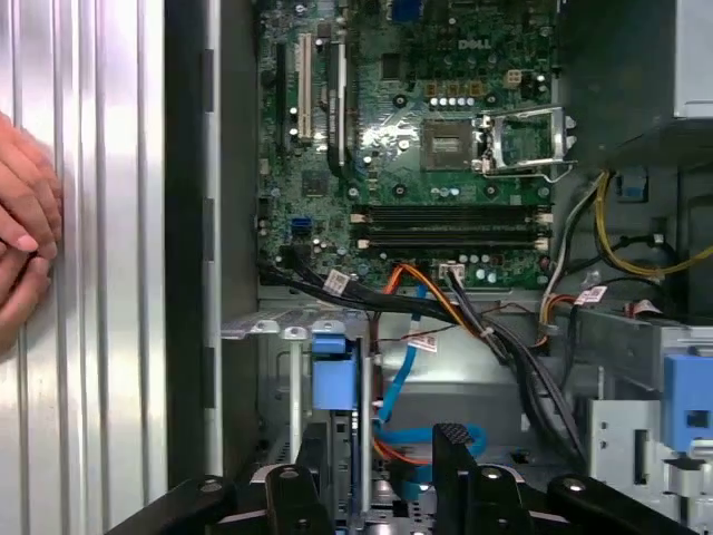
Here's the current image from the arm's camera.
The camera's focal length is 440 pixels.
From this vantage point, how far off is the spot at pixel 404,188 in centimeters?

About 37.0 centimeters.

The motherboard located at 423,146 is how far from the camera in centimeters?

About 36.8 centimeters.

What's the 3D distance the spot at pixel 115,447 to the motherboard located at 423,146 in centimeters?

About 39.2 centimeters.

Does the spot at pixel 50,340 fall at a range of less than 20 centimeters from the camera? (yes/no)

No.

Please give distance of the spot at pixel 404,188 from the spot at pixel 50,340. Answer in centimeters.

About 35.6 centimeters.

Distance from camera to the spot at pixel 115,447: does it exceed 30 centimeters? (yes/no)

Yes.

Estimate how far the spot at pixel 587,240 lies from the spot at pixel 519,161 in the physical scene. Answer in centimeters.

About 8.8 centimeters.

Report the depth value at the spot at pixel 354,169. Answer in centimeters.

About 36.8 centimeters.

